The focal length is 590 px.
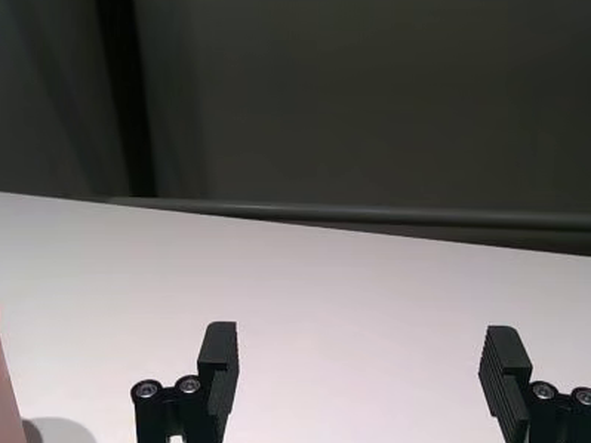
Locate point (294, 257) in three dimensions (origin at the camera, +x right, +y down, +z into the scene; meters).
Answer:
(-0.001, 0.027, 0.438)

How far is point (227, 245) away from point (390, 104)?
53.0 centimetres

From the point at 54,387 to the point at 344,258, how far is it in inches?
8.42

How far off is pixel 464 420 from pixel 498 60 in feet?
2.280

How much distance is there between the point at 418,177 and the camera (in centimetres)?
95.4

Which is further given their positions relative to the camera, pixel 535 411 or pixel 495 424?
pixel 495 424

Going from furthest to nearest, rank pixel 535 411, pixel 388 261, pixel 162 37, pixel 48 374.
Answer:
pixel 162 37
pixel 388 261
pixel 48 374
pixel 535 411

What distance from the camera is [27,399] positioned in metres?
0.309

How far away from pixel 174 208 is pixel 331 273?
443 mm

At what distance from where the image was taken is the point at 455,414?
0.945ft

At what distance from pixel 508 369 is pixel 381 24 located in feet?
2.570

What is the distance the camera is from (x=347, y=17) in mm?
862

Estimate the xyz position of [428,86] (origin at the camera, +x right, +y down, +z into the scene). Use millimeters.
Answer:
(201, -201, 887)

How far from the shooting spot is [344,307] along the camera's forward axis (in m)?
0.377

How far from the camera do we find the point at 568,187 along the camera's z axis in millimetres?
926

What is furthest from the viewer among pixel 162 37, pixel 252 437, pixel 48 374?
pixel 162 37

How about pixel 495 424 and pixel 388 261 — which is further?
pixel 388 261

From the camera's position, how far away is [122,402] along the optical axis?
0.305 metres

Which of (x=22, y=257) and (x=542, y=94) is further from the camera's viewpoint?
(x=542, y=94)

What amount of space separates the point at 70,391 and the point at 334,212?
20.74 inches

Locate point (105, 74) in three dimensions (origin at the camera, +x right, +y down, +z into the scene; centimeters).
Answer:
(-30.3, -23.4, 97.1)

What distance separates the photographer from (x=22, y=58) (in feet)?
2.470

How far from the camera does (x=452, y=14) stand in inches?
32.99
